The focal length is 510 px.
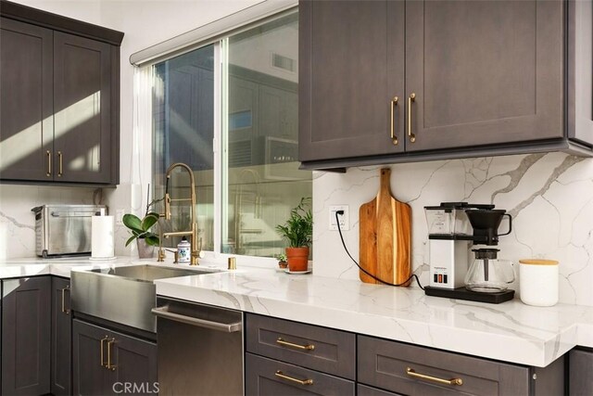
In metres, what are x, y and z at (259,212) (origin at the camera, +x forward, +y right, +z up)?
(2.81, -0.20, -0.08)

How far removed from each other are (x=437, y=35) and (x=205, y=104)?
73.8 inches

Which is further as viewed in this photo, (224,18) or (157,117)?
(157,117)

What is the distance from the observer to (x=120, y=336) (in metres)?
2.43

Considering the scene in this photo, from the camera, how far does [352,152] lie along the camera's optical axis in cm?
184

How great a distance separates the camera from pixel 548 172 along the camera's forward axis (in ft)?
5.53

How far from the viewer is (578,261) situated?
64.0 inches

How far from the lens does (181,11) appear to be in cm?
319

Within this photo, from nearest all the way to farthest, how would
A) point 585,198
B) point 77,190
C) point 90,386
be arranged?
point 585,198 → point 90,386 → point 77,190

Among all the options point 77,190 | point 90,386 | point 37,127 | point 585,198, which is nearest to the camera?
point 585,198

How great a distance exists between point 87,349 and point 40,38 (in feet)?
6.43

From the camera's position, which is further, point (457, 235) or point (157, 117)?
point (157, 117)

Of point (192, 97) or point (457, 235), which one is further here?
point (192, 97)

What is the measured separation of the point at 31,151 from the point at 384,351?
271 centimetres

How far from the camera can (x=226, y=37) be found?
117 inches

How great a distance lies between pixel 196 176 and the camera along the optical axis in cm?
322

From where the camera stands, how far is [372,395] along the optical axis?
1.44m

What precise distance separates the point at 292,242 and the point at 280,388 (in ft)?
2.95

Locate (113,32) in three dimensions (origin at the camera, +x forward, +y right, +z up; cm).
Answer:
(357, -128, 116)

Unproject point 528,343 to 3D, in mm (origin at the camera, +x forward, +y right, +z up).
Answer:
(1161, 530, -332)

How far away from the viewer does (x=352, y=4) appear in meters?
1.85

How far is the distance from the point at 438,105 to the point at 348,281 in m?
0.89

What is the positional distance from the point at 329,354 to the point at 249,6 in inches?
77.3
